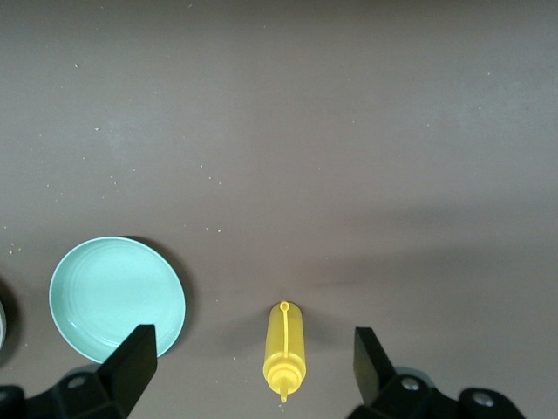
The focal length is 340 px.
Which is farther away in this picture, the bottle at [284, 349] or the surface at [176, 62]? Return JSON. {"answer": "surface at [176, 62]"}
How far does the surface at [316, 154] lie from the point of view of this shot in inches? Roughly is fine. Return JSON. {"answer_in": 19}
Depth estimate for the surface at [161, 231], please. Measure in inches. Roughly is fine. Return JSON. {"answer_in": 19}
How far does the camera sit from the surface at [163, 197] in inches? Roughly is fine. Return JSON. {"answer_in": 19}
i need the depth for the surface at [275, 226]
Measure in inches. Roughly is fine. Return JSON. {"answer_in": 19}
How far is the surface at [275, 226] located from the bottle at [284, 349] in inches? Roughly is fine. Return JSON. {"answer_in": 7}
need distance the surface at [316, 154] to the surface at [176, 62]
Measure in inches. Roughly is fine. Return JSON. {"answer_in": 9}
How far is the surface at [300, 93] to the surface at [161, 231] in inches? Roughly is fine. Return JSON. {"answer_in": 11}
